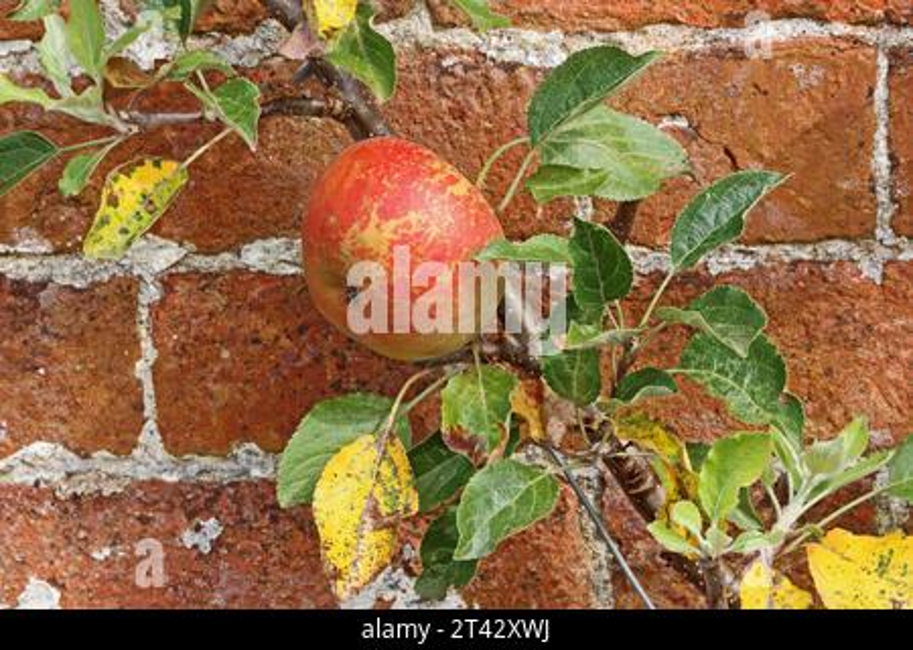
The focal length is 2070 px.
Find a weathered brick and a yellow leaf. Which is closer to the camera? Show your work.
Weathered brick: at (719, 131), depth ≈ 86.6 cm
Yellow leaf: at (362, 510), depth ≈ 77.8 cm
Comparison: 77.8 < 86.6
Closer to the camera: yellow leaf
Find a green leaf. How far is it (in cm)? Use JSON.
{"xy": [615, 153], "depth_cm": 78.9}
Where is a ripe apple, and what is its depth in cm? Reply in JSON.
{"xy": [392, 236], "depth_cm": 75.2}
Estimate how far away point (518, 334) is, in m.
0.804
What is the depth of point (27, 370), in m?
0.880
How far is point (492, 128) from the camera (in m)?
0.867
